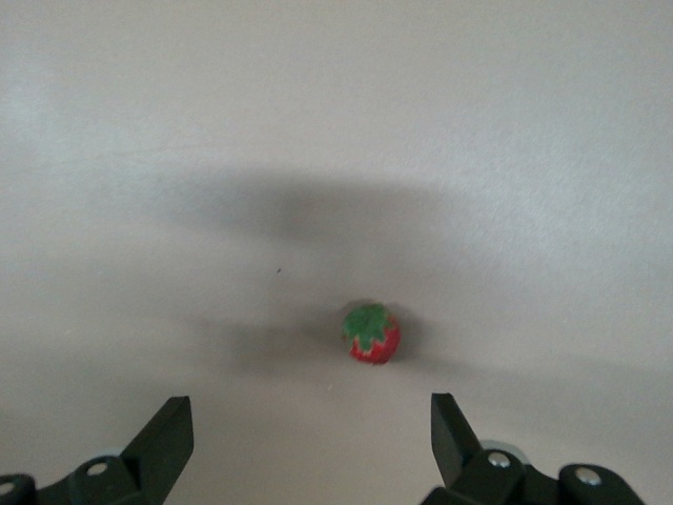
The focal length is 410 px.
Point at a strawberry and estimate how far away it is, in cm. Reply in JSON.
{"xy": [370, 326], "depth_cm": 21.2}
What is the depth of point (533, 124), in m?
0.211
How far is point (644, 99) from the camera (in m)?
0.200
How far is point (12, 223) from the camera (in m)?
0.279
